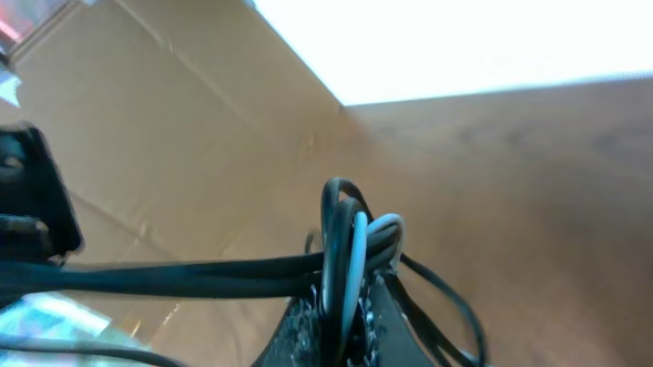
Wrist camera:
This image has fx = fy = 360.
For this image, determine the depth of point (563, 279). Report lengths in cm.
That's 32.3 cm.

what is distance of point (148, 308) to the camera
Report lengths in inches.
Maybe 35.3 in.

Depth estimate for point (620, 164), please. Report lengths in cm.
It's 35.5 cm away.

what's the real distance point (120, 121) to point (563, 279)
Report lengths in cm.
It's about 86.8 cm.

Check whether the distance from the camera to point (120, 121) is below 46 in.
Yes

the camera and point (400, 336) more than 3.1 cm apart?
Yes

